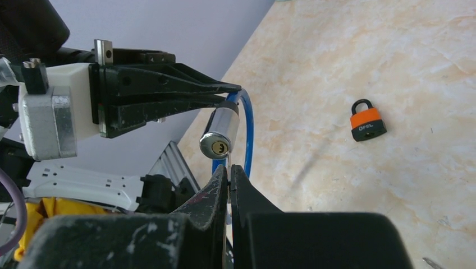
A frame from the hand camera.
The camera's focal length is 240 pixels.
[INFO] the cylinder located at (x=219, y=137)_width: 2.4 centimetres
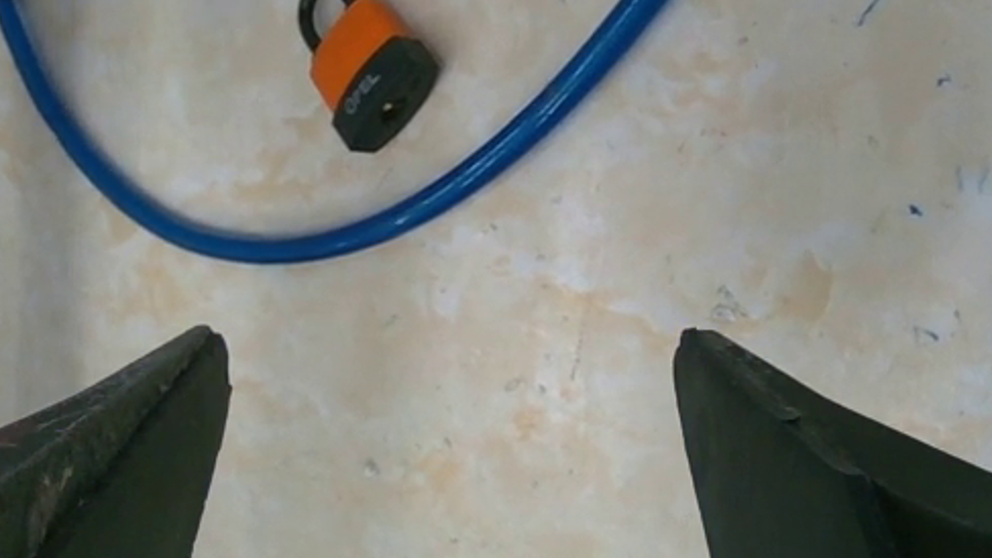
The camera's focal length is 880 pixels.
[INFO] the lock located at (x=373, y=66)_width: 4.2 centimetres
